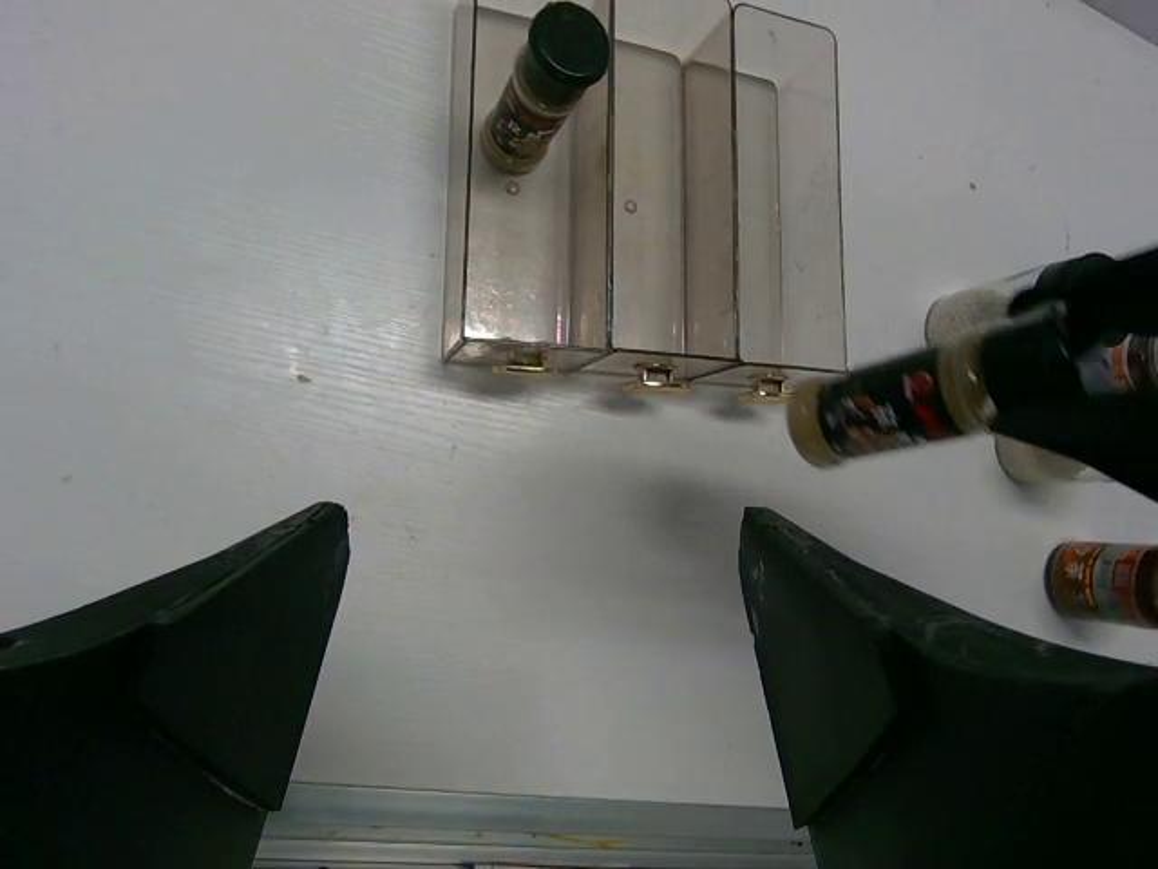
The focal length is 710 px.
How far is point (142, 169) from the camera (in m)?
0.364
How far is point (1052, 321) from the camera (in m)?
0.218
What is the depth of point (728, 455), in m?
0.468
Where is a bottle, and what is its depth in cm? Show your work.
Pixel: (1095, 580)
Edge pixels: (1099, 619), (1105, 544)
Size in pixels = sqrt((1105 - 1099)^2 + (619 - 544)^2) = 75 px
True size: about 5.6 cm
Depth = focal length * true size / size in pixels = 710 * 5.6 / 75 = 53.0 cm
